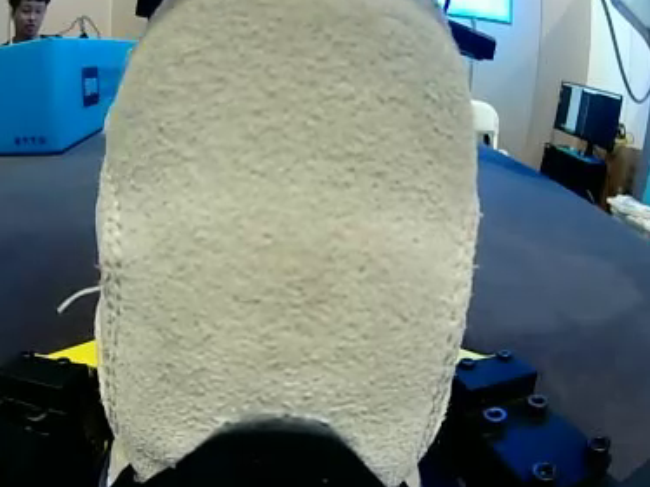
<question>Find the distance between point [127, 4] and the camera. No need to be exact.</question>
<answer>Roughly 1.91 m from the viewpoint.</answer>
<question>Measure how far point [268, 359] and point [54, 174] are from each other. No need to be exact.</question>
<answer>Around 0.35 m.</answer>
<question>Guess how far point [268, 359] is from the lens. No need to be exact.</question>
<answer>Roughly 0.05 m from the viewpoint.</answer>
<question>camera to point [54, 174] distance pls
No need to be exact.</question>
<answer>0.28 m or so.</answer>
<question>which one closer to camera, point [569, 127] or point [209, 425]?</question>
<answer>Going with point [209, 425].</answer>
